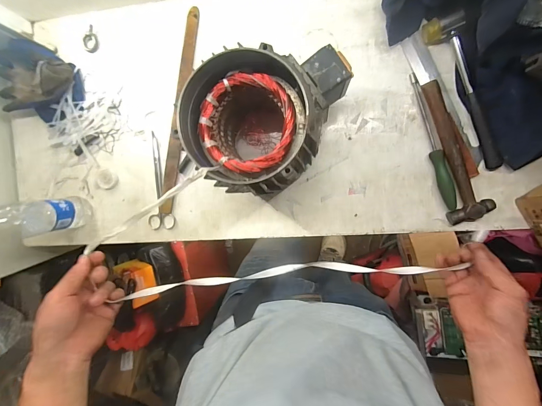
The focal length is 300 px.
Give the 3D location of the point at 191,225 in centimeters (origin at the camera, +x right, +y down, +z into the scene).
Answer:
(-15.9, 4.5, 59.2)

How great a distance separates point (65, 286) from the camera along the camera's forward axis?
0.359 metres

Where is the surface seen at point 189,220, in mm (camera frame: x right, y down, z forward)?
(-164, 35, 593)

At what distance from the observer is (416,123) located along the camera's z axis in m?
0.527

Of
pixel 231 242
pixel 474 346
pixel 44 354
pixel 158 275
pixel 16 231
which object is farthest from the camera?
pixel 231 242

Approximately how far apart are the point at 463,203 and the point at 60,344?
616mm

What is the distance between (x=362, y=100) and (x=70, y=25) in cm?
59.6

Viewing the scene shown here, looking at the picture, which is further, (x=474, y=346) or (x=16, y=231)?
(x=16, y=231)

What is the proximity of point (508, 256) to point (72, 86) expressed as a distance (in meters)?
1.218

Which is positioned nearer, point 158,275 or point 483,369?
point 483,369

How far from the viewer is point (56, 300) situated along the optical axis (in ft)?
1.139

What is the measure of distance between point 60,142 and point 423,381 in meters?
0.736

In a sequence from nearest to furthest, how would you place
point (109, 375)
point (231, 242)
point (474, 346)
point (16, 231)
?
point (474, 346) → point (16, 231) → point (109, 375) → point (231, 242)

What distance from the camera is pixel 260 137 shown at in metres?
0.484

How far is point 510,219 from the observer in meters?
0.511

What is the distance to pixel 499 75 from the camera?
0.467 m

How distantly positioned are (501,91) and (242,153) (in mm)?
442

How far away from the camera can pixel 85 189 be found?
61.3 centimetres

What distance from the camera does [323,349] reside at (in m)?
0.344

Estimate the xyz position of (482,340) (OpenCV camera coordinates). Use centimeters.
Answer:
(25.8, 16.8, 36.1)

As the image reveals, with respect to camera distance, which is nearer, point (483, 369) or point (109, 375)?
point (483, 369)

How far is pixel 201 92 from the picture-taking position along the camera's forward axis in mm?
395

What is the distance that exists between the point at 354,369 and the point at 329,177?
12.60 inches
